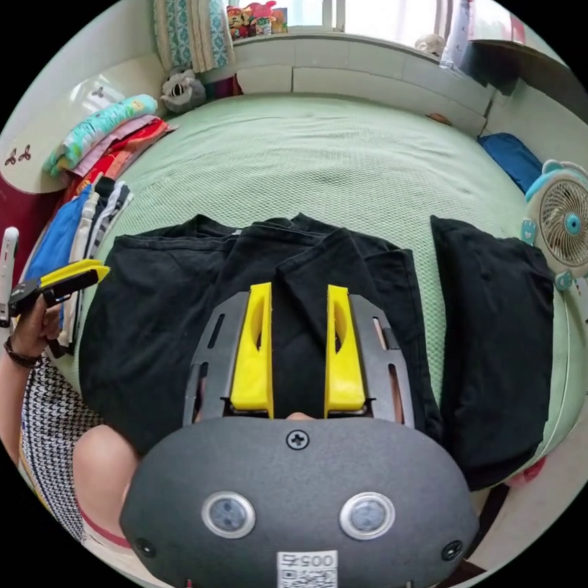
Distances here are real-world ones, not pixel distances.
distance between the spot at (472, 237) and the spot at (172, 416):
43 centimeters.
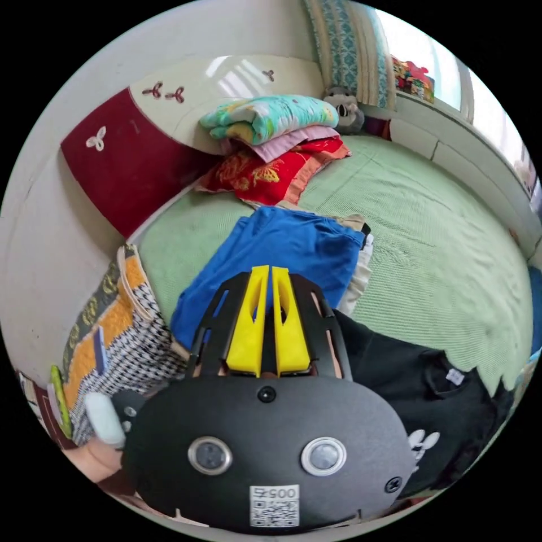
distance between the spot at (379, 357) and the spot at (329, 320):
25 centimeters.
